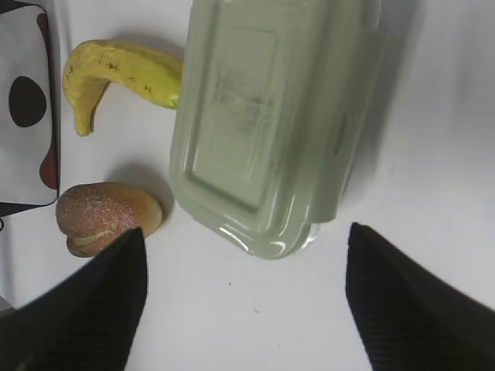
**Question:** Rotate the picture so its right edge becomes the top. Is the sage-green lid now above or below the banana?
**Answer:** above

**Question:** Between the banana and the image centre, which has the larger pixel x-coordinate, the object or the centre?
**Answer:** the centre

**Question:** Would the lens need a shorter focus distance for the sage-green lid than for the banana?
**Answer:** yes

